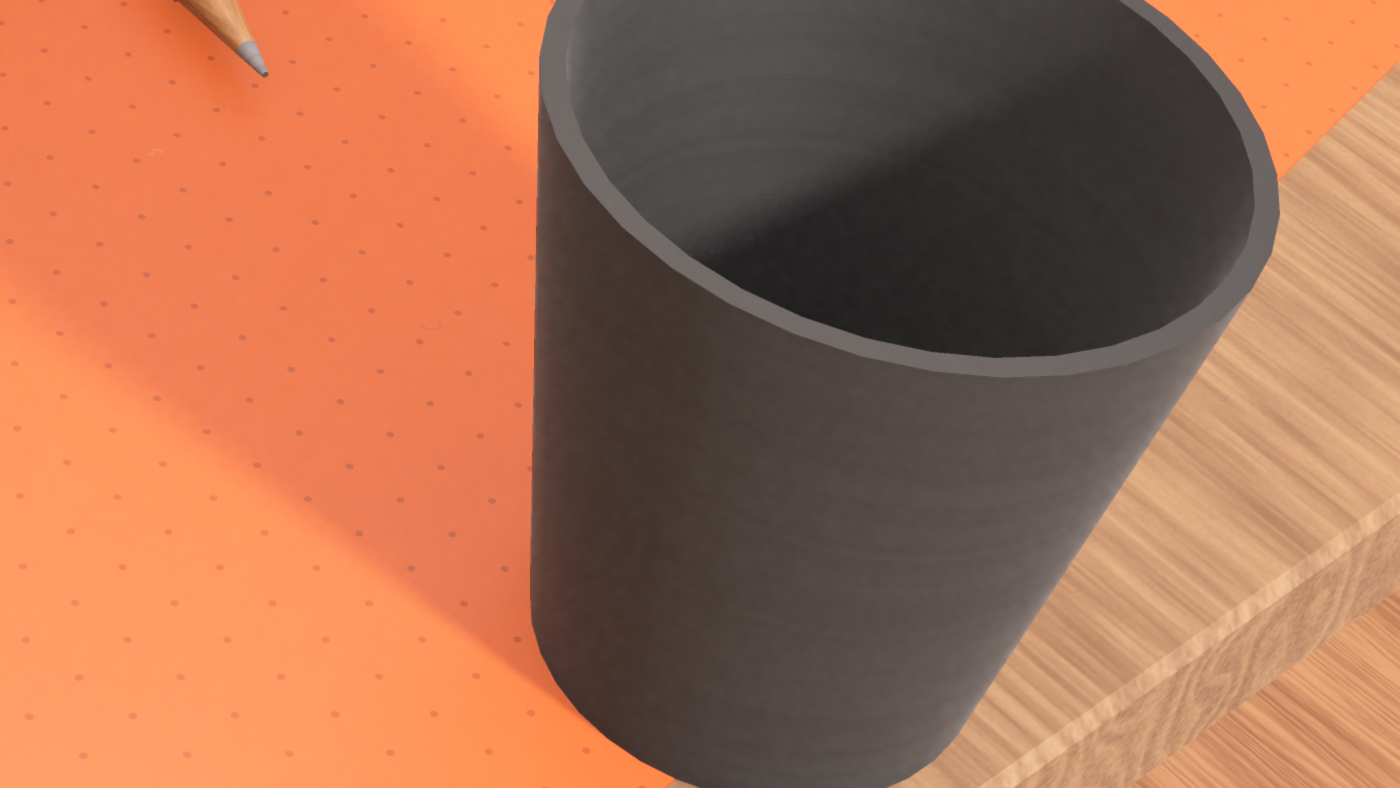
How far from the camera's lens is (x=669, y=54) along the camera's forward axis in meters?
0.398

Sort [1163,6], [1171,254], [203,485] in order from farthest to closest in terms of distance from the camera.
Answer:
1. [1163,6]
2. [203,485]
3. [1171,254]

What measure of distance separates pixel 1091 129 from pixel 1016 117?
0.036ft

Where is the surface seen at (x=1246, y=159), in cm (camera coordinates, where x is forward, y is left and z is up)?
(37.6, -6.4, 2.7)

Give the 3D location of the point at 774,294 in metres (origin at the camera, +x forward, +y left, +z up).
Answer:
(0.429, -0.010, 0.013)

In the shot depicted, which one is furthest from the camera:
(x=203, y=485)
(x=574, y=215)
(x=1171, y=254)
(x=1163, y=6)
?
(x=1163, y=6)

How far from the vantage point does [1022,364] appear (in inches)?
13.43

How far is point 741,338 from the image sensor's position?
13.45 inches

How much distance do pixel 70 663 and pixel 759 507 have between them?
0.312 feet

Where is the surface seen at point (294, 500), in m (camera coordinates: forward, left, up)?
(0.427, 0.054, -0.014)

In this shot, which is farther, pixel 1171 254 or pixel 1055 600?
pixel 1055 600

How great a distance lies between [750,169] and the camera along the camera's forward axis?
1.366 ft

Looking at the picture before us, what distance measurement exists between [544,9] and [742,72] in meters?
0.116

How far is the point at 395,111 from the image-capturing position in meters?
0.490

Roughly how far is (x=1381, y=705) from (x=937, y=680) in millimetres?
1203

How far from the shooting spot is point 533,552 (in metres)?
0.410

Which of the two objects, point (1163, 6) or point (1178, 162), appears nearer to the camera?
point (1178, 162)

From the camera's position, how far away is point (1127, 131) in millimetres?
398

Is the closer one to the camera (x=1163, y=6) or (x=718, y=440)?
(x=718, y=440)

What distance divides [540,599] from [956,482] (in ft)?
0.249

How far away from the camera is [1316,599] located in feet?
1.538

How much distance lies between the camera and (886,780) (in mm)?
408
